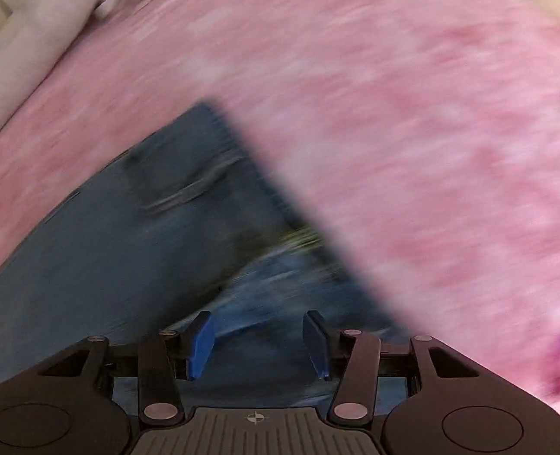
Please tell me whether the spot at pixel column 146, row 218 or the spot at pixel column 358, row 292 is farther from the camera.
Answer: The spot at pixel column 146, row 218 sits farther back.
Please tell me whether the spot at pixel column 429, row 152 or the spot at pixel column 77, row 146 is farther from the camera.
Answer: The spot at pixel column 77, row 146 sits farther back.
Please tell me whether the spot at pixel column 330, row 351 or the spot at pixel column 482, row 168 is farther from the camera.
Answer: The spot at pixel column 482, row 168 sits farther back.
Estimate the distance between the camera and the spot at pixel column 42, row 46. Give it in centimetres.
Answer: Roughly 39.3 cm from the viewpoint.
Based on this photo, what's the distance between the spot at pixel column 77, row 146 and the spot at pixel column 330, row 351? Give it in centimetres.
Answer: About 40.4 cm.
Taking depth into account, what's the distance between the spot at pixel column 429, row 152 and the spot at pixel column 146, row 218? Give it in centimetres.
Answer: Looks like 24.0 cm.
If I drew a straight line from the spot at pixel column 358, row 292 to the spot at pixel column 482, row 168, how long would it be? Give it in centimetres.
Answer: Roughly 14.2 cm.
